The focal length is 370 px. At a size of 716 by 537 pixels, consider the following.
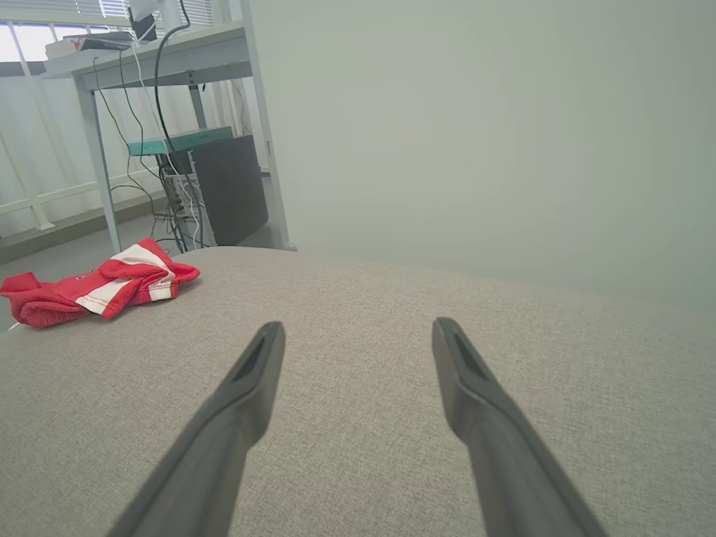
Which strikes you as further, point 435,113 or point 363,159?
point 363,159

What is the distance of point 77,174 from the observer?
236.5 centimetres

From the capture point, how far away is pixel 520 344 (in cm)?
32.3

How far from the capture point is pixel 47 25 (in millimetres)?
2228

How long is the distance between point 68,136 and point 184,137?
1.390 meters

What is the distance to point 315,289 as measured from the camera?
458 millimetres

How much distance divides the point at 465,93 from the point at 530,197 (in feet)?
0.724

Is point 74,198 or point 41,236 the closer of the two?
point 41,236

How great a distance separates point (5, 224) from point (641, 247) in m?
2.891

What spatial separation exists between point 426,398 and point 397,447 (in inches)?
1.90

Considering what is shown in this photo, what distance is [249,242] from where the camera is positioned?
1.910 m

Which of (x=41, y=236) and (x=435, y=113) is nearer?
(x=435, y=113)

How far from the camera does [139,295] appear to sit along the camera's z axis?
449 mm

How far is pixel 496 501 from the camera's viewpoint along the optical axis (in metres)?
0.062

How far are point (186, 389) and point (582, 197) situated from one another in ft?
2.229

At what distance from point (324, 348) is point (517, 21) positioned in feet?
1.994

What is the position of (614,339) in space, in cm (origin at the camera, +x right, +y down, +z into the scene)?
(22.8, 6.4, 32.4)

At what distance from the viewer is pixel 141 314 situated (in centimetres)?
43.8

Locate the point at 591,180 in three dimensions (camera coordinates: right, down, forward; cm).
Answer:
(39.5, -14.8, 63.8)

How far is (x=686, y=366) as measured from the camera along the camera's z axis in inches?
11.25

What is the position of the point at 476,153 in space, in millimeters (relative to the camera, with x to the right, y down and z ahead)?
(222, -215, 713)

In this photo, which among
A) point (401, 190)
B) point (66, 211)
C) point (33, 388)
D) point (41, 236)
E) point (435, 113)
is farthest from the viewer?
point (66, 211)

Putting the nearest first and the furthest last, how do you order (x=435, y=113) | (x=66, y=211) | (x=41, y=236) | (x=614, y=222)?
1. (x=614, y=222)
2. (x=435, y=113)
3. (x=41, y=236)
4. (x=66, y=211)
